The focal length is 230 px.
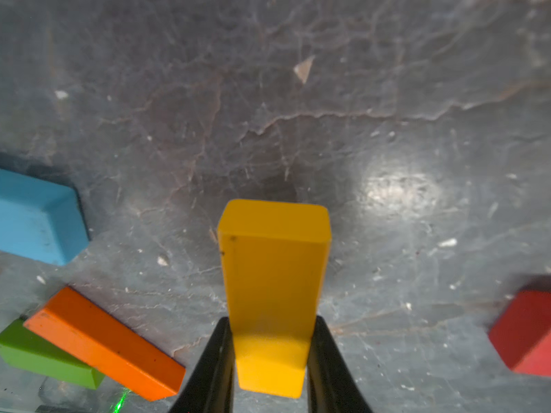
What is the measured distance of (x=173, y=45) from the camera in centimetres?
6.0

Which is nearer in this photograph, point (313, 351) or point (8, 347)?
point (313, 351)

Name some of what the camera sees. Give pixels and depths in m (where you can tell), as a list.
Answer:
- blue block [7, 210]: 0.079 m
- yellow-orange block [274, 286]
- orange block [103, 343]: 0.125 m

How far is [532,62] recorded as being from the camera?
0.182ft

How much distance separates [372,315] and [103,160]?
0.411ft

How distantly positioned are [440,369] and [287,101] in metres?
0.148

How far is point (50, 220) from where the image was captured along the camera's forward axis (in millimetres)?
80

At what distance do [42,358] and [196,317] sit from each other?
107mm

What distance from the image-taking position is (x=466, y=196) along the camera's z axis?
7.4cm

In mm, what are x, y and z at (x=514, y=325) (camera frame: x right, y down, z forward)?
(95, 44, 96)

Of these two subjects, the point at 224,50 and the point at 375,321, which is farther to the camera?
the point at 375,321

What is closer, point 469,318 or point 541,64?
point 541,64

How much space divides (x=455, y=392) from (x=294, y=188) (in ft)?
0.498

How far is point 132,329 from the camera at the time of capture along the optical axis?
5.39 inches

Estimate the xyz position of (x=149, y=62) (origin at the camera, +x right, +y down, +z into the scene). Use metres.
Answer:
(-0.035, -0.038, 0.062)

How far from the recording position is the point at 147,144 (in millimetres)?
75

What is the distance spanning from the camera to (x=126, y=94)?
67 mm

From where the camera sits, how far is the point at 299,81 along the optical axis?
0.062 metres
